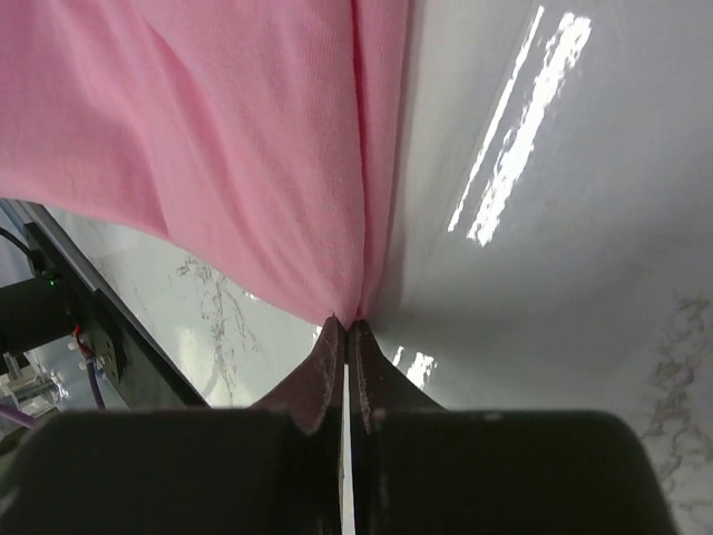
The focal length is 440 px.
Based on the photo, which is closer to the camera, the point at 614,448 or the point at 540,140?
the point at 614,448

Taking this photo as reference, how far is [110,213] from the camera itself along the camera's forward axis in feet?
0.691

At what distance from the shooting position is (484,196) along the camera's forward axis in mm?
107

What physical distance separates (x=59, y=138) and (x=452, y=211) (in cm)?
20.4

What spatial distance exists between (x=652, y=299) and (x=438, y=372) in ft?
0.213

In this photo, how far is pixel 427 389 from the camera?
143mm

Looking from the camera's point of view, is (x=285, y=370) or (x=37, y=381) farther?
(x=37, y=381)

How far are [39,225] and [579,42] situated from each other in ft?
1.662

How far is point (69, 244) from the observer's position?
397 millimetres

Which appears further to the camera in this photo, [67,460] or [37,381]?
[37,381]

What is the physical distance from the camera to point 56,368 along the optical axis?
70.2cm

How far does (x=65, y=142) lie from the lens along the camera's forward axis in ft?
0.698

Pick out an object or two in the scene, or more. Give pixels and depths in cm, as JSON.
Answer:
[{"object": "pink cloth", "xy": [223, 145], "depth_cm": 16.0}]

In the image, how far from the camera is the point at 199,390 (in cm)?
28.9

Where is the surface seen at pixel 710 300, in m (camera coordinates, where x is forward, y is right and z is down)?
(0.083, 0.068, 0.006)

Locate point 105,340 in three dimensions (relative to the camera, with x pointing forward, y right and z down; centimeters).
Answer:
(37.8, -21.8, 6.3)

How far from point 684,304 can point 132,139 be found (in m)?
0.216

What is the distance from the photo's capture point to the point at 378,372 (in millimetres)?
96
